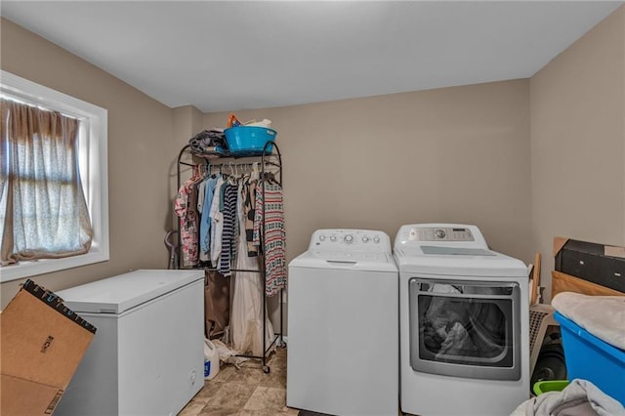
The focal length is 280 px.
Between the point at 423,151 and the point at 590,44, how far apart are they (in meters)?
1.13

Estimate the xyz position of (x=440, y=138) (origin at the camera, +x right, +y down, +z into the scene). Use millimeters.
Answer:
(1099, -597, 2363)

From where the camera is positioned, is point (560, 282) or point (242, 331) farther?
point (242, 331)

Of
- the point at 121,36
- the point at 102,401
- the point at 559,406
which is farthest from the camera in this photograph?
the point at 121,36

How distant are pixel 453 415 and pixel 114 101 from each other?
3101 mm

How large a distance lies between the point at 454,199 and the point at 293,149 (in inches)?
59.5

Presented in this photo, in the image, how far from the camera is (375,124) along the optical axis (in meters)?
2.50

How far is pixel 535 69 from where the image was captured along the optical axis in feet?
6.77

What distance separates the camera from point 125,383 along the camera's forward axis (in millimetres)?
1354

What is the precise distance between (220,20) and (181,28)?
9.8 inches

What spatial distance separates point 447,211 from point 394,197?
1.50ft

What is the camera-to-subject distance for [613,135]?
1.48m

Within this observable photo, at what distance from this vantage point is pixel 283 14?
4.69 feet

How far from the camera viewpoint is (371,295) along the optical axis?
169cm

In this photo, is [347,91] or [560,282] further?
[347,91]

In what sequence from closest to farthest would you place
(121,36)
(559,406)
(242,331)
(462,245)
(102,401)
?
(559,406)
(102,401)
(121,36)
(462,245)
(242,331)

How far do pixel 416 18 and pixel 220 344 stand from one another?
2771mm

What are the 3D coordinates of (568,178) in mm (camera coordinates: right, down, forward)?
(1682, -195, 1812)

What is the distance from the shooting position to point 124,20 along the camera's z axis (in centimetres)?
146

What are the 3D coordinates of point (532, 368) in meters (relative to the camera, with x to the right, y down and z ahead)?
(1.44, 1.05, 1.81)

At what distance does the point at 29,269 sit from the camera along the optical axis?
1.54 metres

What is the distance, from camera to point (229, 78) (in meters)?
2.14

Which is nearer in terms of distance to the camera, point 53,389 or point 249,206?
point 53,389
